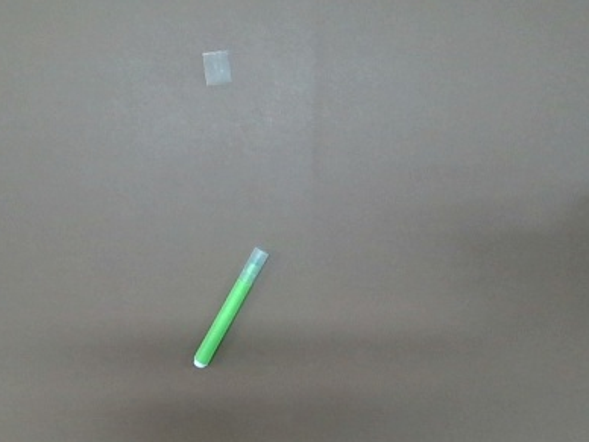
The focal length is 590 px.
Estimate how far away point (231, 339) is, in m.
0.593
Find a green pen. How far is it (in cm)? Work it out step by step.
Pixel: (234, 299)
Endpoints: (197, 367), (262, 250)
Size in pixels = sqrt((262 - 197)**2 + (367 - 250)**2) = 134 px
Physical size ~ 13.4 cm
Distance from the camera = focal length * physical size / size in pixels = 590 * 13.4 / 134 = 59.0 cm
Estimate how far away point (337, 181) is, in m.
0.565
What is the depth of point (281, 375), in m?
0.598
